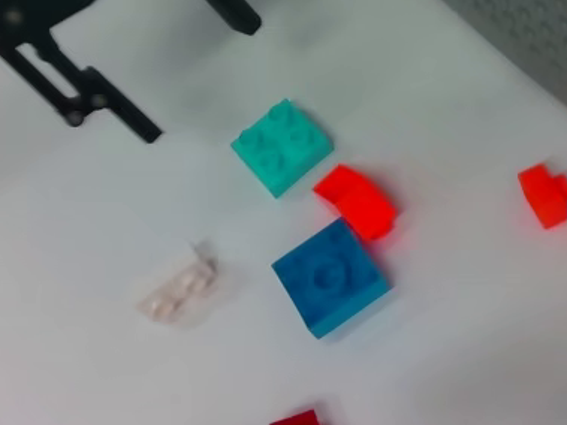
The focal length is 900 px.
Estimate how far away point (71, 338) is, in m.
0.369
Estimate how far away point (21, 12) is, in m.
0.310
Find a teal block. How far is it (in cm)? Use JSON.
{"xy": [282, 147], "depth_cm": 36.9}
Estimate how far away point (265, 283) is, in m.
0.347
